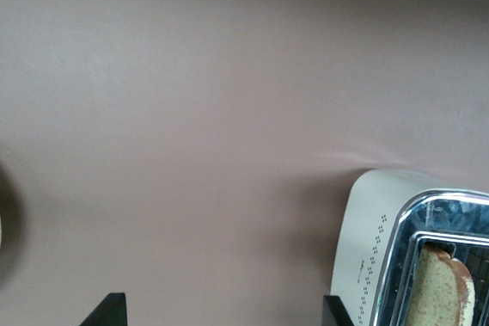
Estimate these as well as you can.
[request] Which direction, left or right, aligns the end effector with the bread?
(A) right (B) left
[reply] (A) right
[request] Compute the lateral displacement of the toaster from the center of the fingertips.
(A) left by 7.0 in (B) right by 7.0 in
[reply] (B) right by 7.0 in
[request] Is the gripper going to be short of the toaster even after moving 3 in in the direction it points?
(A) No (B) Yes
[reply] (B) Yes
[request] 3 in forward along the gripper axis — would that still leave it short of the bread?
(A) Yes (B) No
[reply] (A) Yes
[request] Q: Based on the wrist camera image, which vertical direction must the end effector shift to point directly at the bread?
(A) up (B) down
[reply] (B) down
